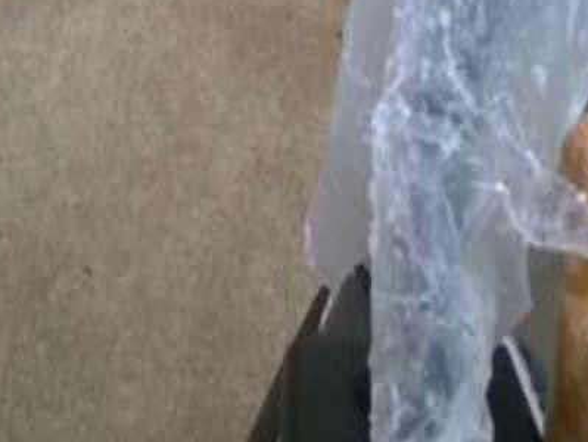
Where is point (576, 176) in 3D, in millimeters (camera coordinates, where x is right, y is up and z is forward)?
(49, 6, 123)

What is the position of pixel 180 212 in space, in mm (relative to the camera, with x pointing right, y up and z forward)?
(-76, 3, 494)

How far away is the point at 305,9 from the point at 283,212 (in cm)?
16.2

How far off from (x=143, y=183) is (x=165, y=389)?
118mm

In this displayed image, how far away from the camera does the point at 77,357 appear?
429mm

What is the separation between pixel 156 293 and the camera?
46.1cm

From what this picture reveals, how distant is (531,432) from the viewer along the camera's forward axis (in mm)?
109

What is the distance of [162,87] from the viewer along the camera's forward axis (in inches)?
21.26

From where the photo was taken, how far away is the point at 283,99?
22.19 inches

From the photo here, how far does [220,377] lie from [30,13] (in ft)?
0.835

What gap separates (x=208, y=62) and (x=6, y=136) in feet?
0.503

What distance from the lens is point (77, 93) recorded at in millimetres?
519

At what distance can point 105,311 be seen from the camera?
1.466ft

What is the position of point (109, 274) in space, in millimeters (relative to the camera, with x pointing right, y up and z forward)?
(-116, -26, 460)

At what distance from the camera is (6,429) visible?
39.9cm

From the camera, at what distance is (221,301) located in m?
0.470
